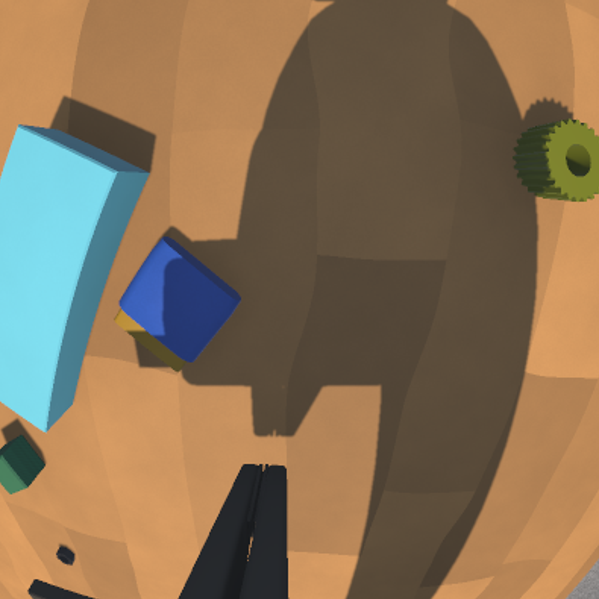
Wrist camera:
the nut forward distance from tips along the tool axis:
11 mm
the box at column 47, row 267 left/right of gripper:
Left
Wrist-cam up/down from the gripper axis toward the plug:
Up
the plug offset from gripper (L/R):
30 mm to the left
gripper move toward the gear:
97 mm to the right, 118 mm up and 5 mm back
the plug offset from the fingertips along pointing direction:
8 mm
